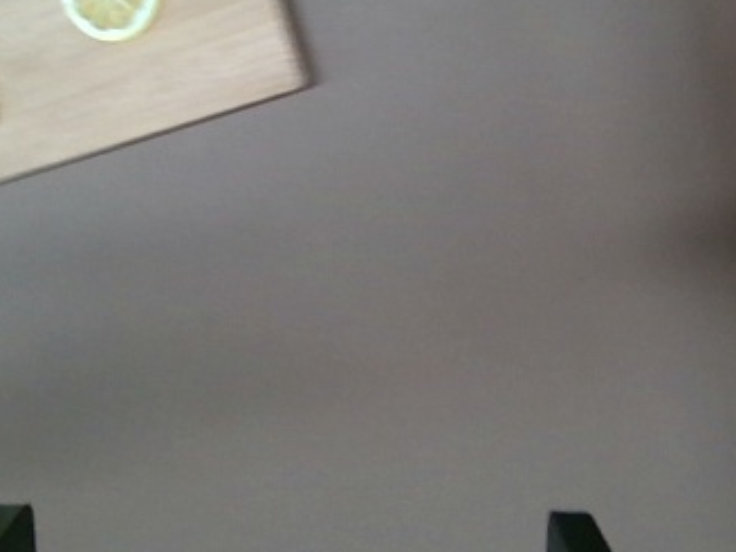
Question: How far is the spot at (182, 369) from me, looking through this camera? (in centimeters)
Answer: 54.7 centimeters.

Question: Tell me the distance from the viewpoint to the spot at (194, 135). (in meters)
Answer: 0.491 meters.

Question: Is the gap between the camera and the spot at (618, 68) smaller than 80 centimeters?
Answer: Yes.

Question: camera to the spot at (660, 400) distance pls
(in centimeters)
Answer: 48.0 centimeters.

